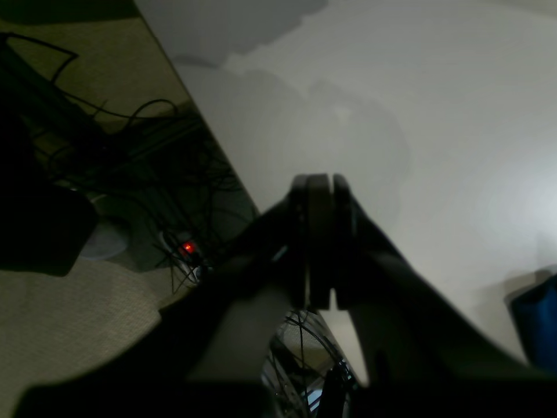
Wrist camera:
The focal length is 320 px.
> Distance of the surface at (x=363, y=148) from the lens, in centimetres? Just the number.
22.0
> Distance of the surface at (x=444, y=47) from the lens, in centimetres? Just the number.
24.1
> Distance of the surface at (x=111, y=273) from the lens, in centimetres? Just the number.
90.3
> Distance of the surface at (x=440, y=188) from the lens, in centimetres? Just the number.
22.3
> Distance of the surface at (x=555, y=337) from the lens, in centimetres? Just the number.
21.2
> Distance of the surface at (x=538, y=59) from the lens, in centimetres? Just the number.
24.8
